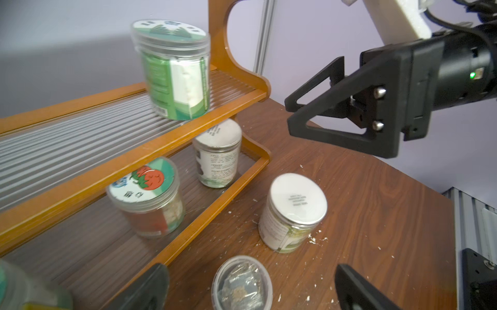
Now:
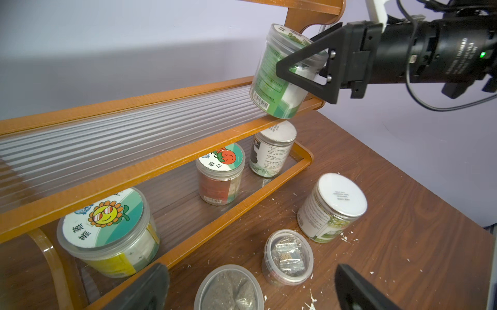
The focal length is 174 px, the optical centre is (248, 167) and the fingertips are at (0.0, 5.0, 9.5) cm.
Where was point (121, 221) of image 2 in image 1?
out of view
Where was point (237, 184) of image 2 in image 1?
[176, 208]
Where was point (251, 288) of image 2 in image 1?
out of view
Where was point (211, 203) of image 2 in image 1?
[148, 237]
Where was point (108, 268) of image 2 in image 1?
out of view
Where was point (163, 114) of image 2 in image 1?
[40, 140]
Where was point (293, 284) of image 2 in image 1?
out of view
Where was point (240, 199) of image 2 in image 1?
[188, 222]
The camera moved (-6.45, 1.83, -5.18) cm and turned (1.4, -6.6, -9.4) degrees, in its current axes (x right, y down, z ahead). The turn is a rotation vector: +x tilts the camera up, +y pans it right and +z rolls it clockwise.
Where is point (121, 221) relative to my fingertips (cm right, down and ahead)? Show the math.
Same point in image 1: out of view, so can't triangulate
Estimated depth ≈ 19.6 cm
Right of the camera ≈ -14.3 cm
Down from the camera ≈ 5.6 cm
From the fingertips = (right, down, depth) − fingertips = (-14.3, 5.6, 19.6) − (0.0, 5.0, 9.5) = (-14.3, 0.6, 10.1) cm
Between the fingers? no
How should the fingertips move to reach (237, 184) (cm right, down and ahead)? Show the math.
Same point in image 1: (176, 208)
Lens distortion: small
With the camera's turn undone = (176, 208) rotated by (-1.4, 6.6, 9.4) degrees = (192, 200)
Shift in x = 192 − 237 = -45 px
Pixels from centre = 192 − 248 = -56 px
Depth = (focal length × move right − pixels from centre × move ahead) / shift = (174 × (-6.45) − (-56) × (-5.18)) / (-45) = (-1122.3 − 290.08) / (-45) = -1412.38 / (-45) = 31.4 cm
Right of the camera ≈ -2.0 cm
Down from the camera ≈ 2.7 cm
From the fingertips = (right, down, depth) − fingertips = (-2.0, 2.7, 31.4) − (0.0, 5.0, 9.5) = (-2.0, -2.3, 21.9) cm
Between the fingers? no
